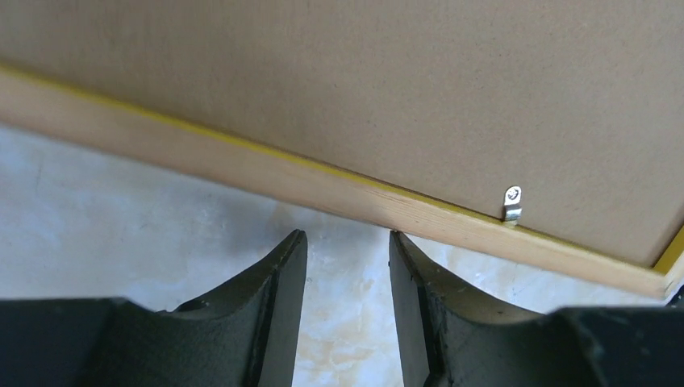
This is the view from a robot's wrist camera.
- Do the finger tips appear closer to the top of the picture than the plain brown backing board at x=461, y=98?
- No.
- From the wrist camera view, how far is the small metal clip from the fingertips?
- 8.7 cm away.
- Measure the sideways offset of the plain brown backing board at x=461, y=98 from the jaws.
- Close to 4.8 cm to the right.
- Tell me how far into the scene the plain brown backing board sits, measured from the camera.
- Maybe 14.7 cm.
